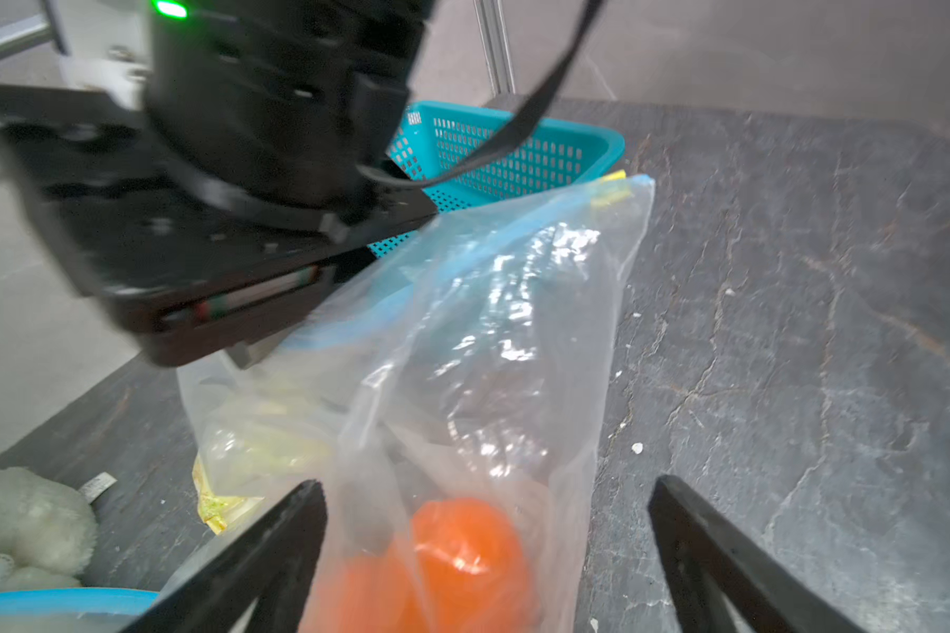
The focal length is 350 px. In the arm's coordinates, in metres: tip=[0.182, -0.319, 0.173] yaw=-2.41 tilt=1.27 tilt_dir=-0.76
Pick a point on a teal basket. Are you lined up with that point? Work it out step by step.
Teal basket: pixel (568, 152)
Where the gripper would land if lowered vertically: (557, 600)
Offset right in the image ≈ 0.068 m
Offset up in the image ≈ 0.322 m
Image right, in the arm's axes = (cos(yaw), sin(yaw)) = (cos(-2.41), sin(-2.41)) = (-0.744, -0.668)
Image up, in the arm's axes = (-sin(yaw), cos(yaw)) = (0.668, -0.744)
Move = offset right · image right + offset up · image up = 0.068 · (-0.744, -0.668) + 0.322 · (0.668, -0.744) = (0.165, -0.285) m
Goal = tip + move = (0.182, -0.319) + (0.165, -0.285) = (0.347, -0.604) m
Distance to move = √(0.165² + (-0.285)²) = 0.329 m
Lined up (within 0.02 m)? 0.329 ≥ 0.02, so no
